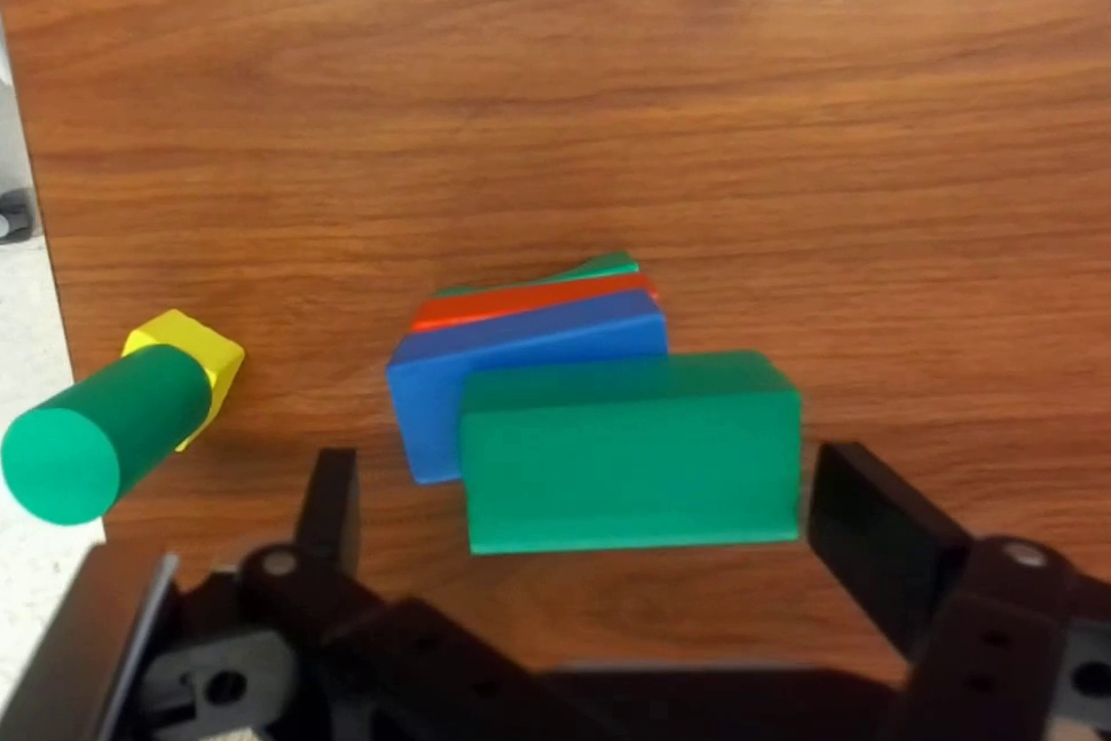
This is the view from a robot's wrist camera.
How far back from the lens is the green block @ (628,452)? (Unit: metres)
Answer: Approximately 0.159 m.
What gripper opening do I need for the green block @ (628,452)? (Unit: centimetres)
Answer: 3.9 cm, roughly.
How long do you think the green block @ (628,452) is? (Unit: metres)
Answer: 0.062 m or so.
